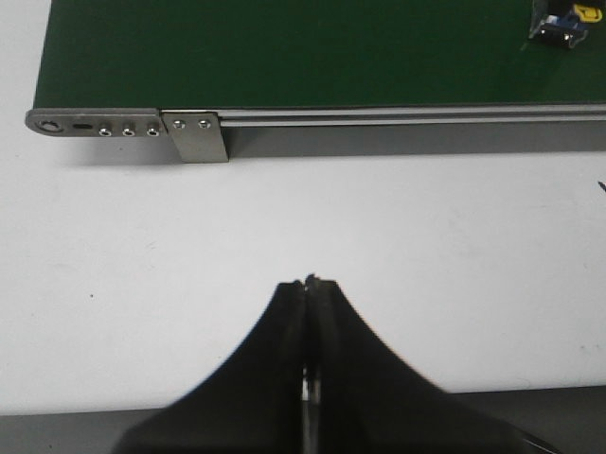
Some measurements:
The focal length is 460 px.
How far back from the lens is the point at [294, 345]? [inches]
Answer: Roughly 3.6 in from the viewpoint.
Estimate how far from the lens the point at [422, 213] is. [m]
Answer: Looks like 0.342 m.
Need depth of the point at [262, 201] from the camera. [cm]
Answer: It's roughly 34.1 cm from the lens.
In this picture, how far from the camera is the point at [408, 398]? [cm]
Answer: I'd estimate 6.6 cm.
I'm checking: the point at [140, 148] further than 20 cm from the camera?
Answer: yep
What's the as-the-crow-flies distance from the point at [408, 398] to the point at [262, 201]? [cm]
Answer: Estimated: 28.0 cm.
